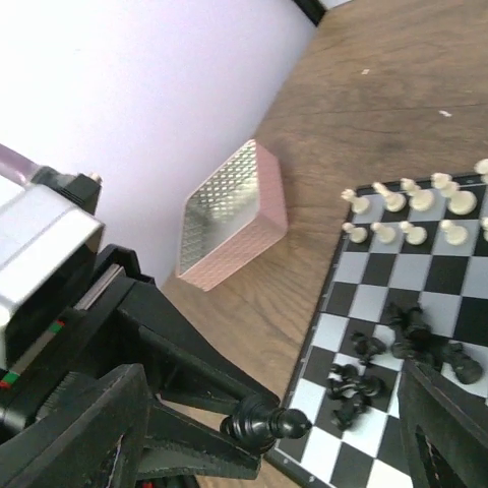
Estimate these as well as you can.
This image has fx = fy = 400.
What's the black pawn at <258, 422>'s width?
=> 1.8 centimetres
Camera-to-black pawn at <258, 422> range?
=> 14.5 centimetres
